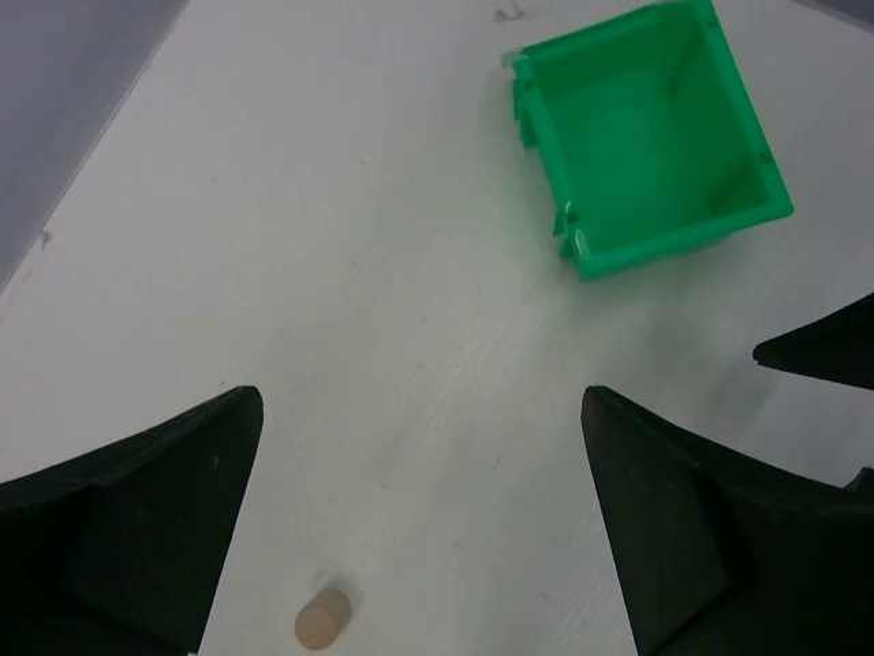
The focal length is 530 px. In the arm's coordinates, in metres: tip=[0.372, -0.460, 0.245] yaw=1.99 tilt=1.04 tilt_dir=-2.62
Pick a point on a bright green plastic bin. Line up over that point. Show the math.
Bright green plastic bin: at (632, 103)
Spot straight below the gripper: (482, 429)
Error right in the image ≈ 0.118 m
Error up in the image ≈ 0.243 m
Image right, in the arm's axes = (cos(yaw), sin(yaw)) = (cos(1.99), sin(1.99)) = (-0.407, 0.913)
Image up, in the arm's axes = (-sin(yaw), cos(yaw)) = (-0.913, -0.407)
Move = error right × image right + error up × image up = 0.118 × (-0.407, 0.913) + 0.243 × (-0.913, -0.407) = (-0.270, 0.009) m
Target = tip + move = (0.372, -0.460) + (-0.270, 0.009) = (0.102, -0.451) m
Distance to move = √((-0.270)² + 0.009²) = 0.270 m
Already lined up (within 0.02 m)? 0.270 ≥ 0.02, so no
